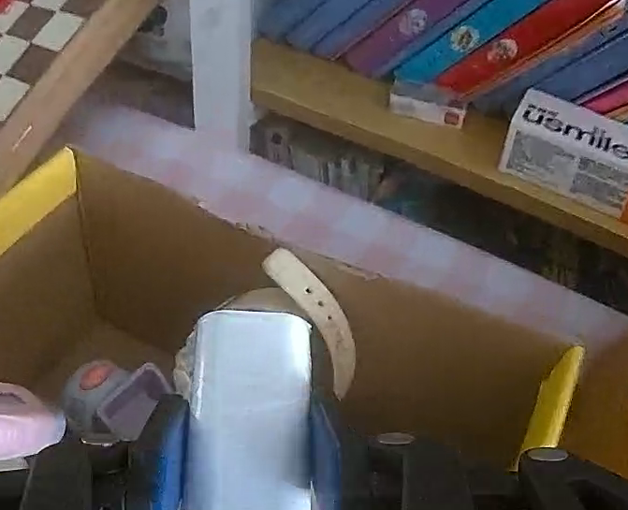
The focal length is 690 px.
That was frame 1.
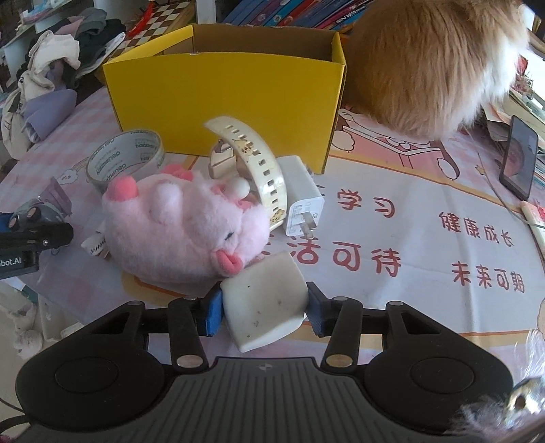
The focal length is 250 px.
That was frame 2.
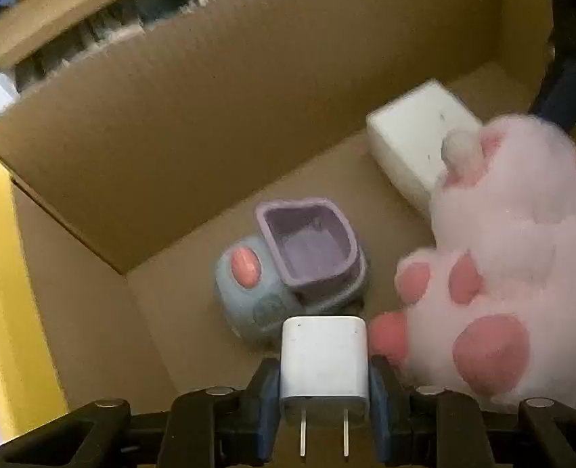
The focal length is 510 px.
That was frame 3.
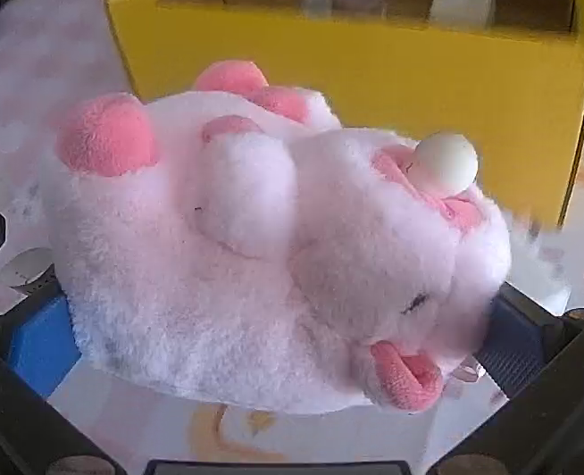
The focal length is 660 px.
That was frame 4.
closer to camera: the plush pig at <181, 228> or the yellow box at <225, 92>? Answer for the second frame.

Of the plush pig at <181, 228> and the yellow box at <225, 92>, the one in front from the camera's view is the plush pig.

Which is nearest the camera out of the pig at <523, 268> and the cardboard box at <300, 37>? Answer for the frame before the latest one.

Looking at the pig at <523, 268> and the cardboard box at <300, 37>, what sits nearer the lens is the pig.

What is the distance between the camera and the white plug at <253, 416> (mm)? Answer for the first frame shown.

The depth of the white plug at <253, 416> is 129 mm.

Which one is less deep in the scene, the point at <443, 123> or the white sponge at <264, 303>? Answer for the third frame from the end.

Of the point at <443, 123> and the white sponge at <264, 303>, the shallower in depth is the white sponge at <264, 303>.

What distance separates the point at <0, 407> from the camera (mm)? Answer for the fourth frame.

The picture puts the point at <0, 407> at a depth of 70 mm.

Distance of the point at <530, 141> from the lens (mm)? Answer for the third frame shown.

The point at <530, 141> has a depth from the camera of 143 mm.

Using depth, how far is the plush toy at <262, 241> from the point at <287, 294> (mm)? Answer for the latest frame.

The distance of the plush toy at <262, 241> from the point at <287, 294> is about 11 mm.

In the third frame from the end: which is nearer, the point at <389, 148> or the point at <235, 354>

Of the point at <389, 148> and the point at <235, 354>, the shallower in depth is the point at <235, 354>.

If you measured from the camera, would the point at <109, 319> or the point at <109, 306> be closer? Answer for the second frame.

Comparing the point at <109, 319> and the point at <109, 306>, the smaller distance from the camera belongs to the point at <109, 319>.

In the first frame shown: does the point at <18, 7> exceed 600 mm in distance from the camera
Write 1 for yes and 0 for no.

0

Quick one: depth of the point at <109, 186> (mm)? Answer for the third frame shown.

In camera coordinates, the point at <109, 186> has a depth of 196 mm.

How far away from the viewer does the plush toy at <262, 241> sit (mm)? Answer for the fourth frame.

From where the picture was taken, the plush toy at <262, 241> is about 115 mm away.

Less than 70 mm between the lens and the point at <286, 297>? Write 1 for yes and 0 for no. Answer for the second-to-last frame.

0

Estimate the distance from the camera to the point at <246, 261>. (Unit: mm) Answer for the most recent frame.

The point at <246, 261> appears at a camera distance of 116 mm.

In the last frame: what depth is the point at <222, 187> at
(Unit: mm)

The point at <222, 187> appears at a camera distance of 113 mm.

